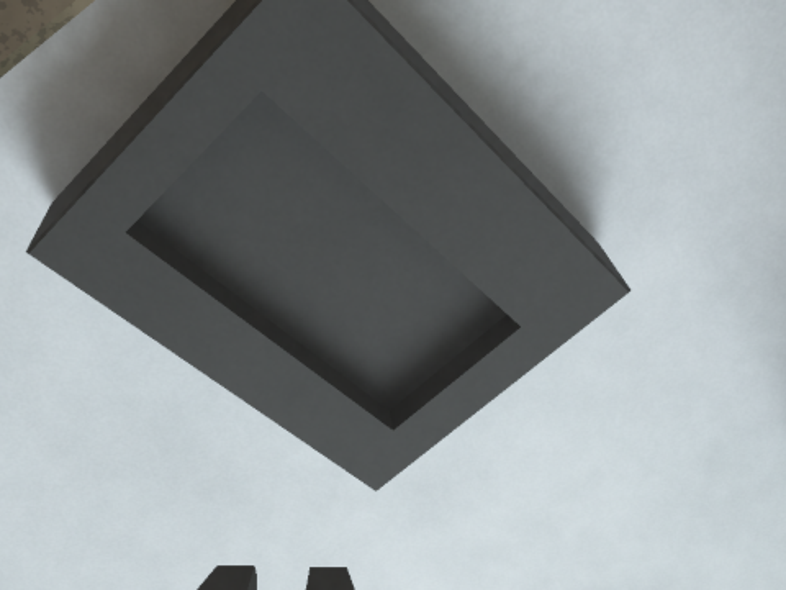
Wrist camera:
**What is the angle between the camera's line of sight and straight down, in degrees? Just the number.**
32

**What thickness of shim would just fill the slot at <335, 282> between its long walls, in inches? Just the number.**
1.3

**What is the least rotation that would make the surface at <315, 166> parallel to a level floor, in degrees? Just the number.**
0

